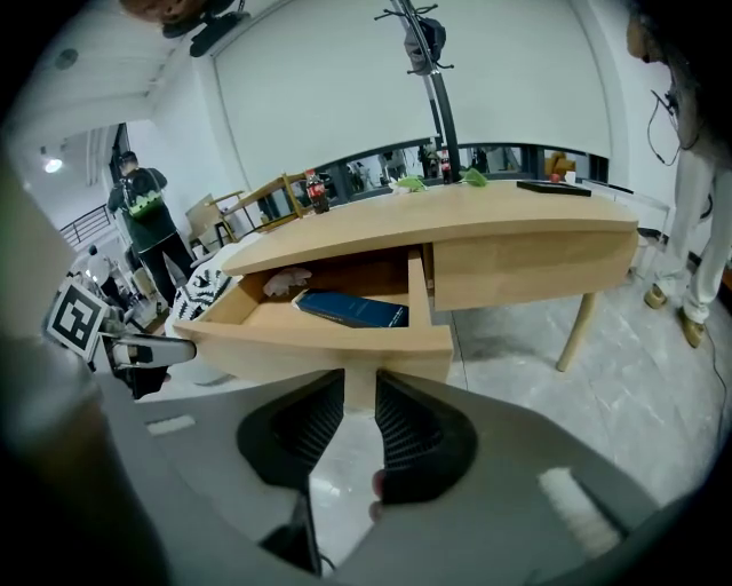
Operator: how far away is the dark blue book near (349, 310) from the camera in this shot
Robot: About 8.5 inches from the camera.
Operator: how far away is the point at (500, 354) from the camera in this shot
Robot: About 16.6 inches from the camera.
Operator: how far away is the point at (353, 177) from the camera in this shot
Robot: About 54.2 inches from the camera.
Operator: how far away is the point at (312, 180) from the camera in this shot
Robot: About 20.8 inches from the camera.
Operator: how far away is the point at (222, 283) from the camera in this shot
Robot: About 25.7 inches from the camera.
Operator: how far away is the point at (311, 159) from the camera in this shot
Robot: About 47.1 inches from the camera.
